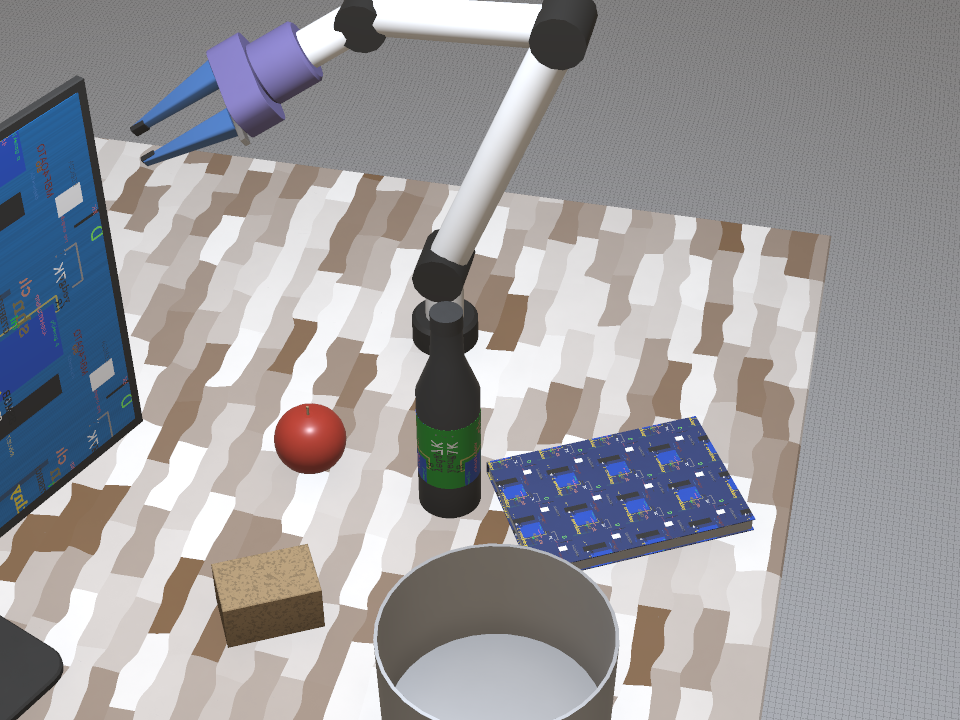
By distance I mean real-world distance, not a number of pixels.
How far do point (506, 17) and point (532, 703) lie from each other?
61.8 centimetres

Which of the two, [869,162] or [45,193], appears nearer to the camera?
[45,193]

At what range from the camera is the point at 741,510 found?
1736 millimetres

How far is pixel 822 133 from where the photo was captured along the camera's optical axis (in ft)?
11.556

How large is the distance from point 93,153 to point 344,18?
1.270ft

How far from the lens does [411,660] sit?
63.30 inches

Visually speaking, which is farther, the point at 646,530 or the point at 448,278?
the point at 448,278

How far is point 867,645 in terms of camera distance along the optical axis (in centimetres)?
257.7

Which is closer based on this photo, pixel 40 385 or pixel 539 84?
pixel 40 385

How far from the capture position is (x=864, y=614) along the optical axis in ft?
8.595

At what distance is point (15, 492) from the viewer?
1.582 m

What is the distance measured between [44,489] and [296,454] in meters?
0.252

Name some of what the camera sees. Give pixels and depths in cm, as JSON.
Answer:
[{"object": "bottle", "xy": [448, 420], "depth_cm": 166.6}]

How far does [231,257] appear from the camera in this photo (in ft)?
6.735

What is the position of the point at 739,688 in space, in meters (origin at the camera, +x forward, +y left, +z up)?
(1.597, -0.225, -0.285)

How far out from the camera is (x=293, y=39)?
1.804 metres

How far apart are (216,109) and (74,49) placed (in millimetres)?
384

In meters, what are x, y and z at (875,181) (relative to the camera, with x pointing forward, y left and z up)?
(3.405, -0.732, 0.330)
